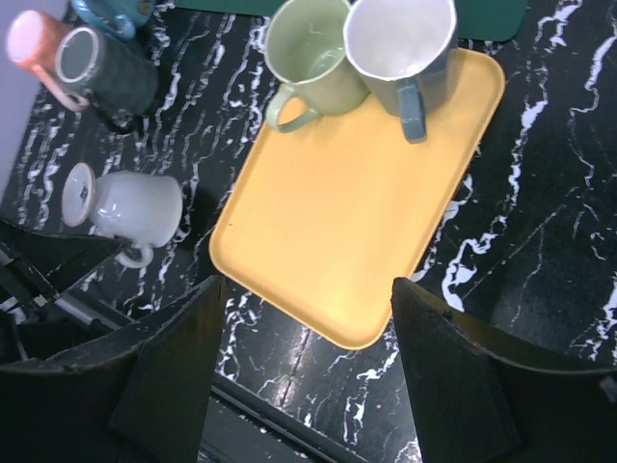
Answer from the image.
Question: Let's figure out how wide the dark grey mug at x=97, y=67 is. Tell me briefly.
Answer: 0.081 metres or so.

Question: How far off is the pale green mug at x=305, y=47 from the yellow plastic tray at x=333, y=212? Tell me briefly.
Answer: Straight line: 0.170 metres.

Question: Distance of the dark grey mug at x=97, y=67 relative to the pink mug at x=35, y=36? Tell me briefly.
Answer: Just about 0.127 metres.

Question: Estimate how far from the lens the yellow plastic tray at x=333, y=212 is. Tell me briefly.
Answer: 0.395 metres.

